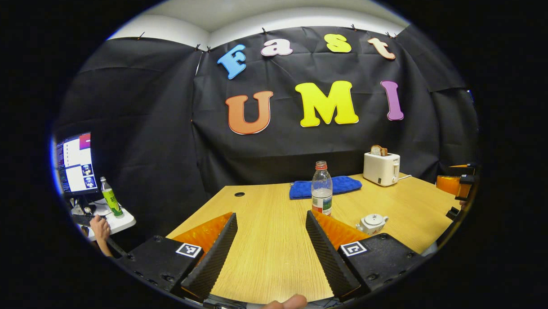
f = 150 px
Operator: Judging by depth only, is the teapot at (372, 223) nearer to the viewer than pixel (363, 178)?
Robot: Yes.
Operator: Find the real distance, not the image one, between the teapot at (372, 223) and pixel (288, 214).
Robot: 27.7cm.
Operator: How much is the distance from pixel (229, 74) to pixel (164, 130)?
Robot: 57.1cm.
Operator: what is distance between pixel (309, 172) and pixel (197, 186)
Robot: 64.3cm.
Operator: What's the z-distance of pixel (164, 130) from the camera?
Robot: 56.9cm.
